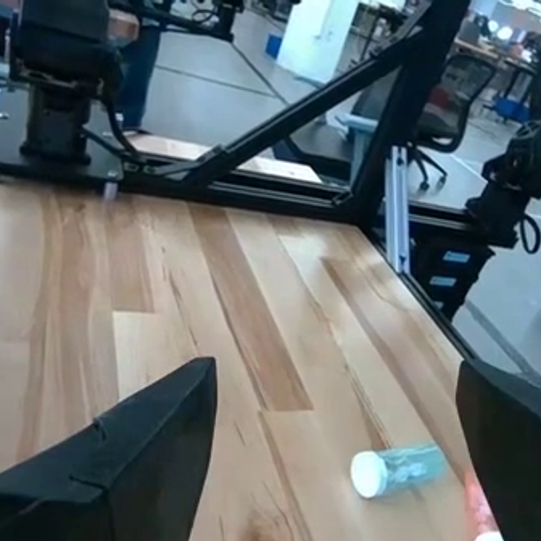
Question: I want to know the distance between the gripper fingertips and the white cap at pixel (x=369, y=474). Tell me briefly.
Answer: Close to 23.4 centimetres.

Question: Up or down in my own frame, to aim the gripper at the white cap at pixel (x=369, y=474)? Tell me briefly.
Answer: Go down.

